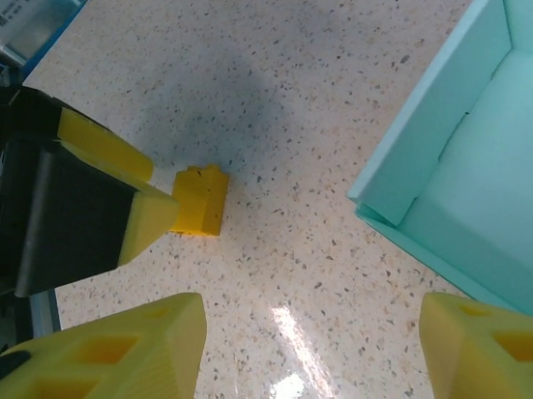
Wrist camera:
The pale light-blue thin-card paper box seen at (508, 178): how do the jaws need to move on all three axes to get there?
Right: 82 millimetres, then up: 0 millimetres, then forward: 71 millimetres.
